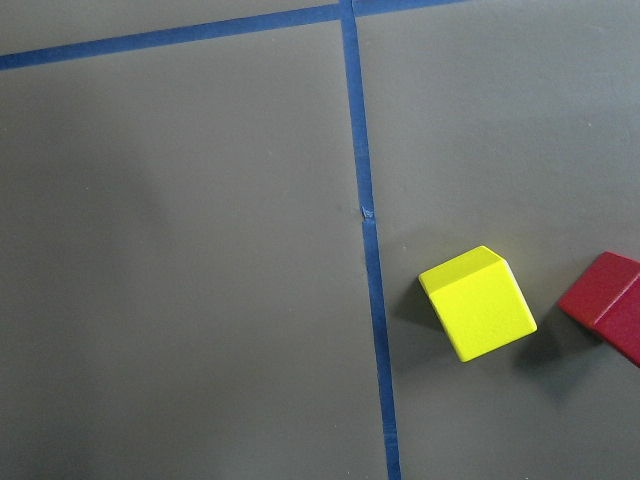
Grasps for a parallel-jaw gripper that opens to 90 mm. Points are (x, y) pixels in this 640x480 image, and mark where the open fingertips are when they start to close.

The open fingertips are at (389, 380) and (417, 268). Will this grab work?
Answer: No

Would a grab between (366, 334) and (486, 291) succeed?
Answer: No

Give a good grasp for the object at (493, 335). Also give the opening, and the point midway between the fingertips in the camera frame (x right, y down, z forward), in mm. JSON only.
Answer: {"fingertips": [[419, 322], [524, 275]], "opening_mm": 72, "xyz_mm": [97, 36, 299]}

